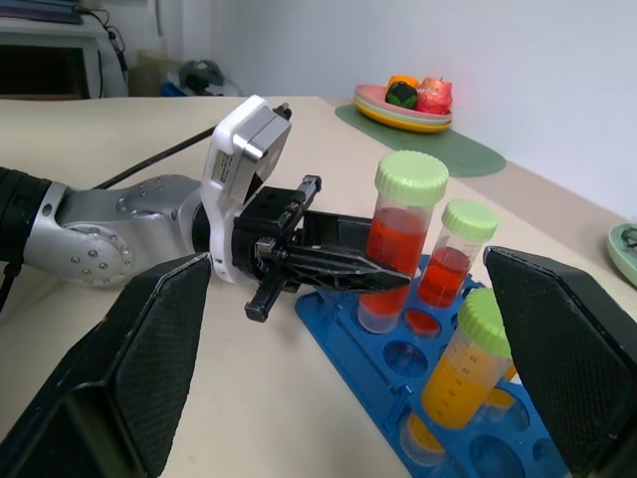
Quick one: depth of the spot at [483, 357]?
Answer:
176 mm
From the camera, how far is the spot at [432, 143]?
Answer:
726 mm
How far into the scene is the spot at [27, 260], counting from the camera?
Answer:
250 mm
The spot at [356, 344] and the spot at [241, 258]: distance?
Answer:
92 mm
closer one? the spot at [356, 344] / the spot at [566, 364]
Answer:
The spot at [566, 364]
Can you tell how far the spot at [241, 258] is from the camera?
Answer:
239 mm
depth of the spot at [380, 311]
Answer:
247 mm
